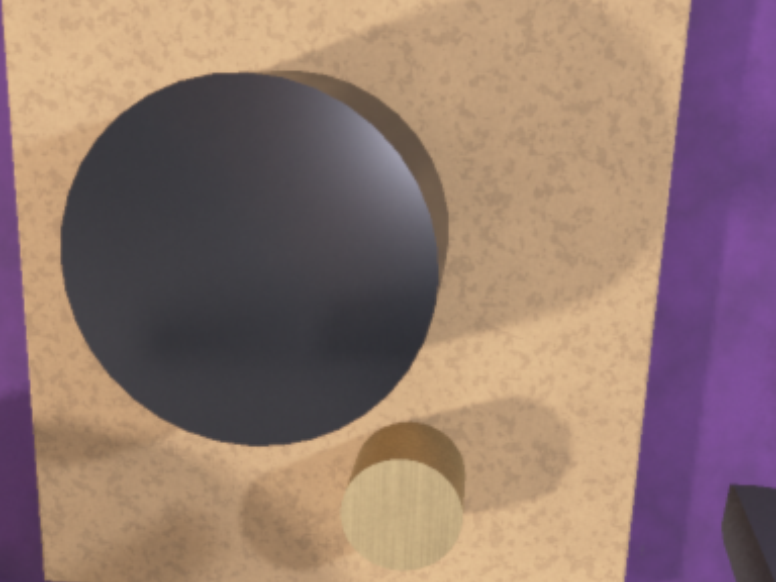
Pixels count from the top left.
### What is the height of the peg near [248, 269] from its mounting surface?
approximately 30 mm

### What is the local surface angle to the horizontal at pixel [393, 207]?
approximately 0 deg

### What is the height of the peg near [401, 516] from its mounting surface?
approximately 15 mm

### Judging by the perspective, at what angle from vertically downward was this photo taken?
approximately 15 deg

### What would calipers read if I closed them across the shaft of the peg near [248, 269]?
approximately 49 mm

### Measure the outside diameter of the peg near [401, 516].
approximately 19 mm

